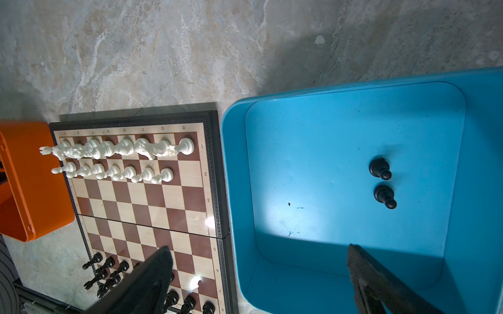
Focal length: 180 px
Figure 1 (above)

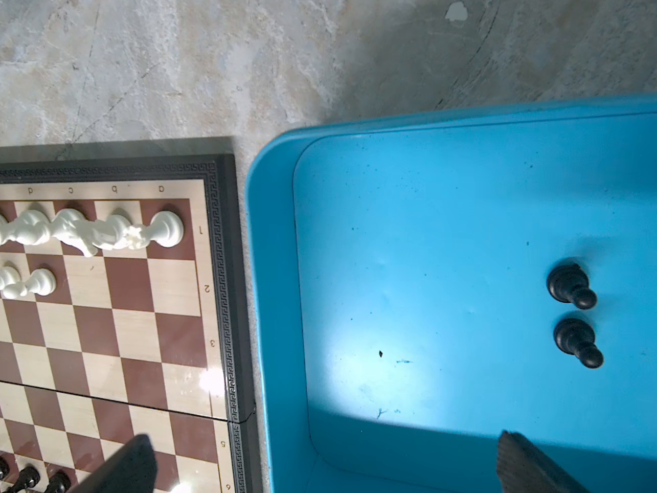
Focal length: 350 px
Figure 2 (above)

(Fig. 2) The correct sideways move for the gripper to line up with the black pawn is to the right.
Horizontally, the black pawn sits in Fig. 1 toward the right.
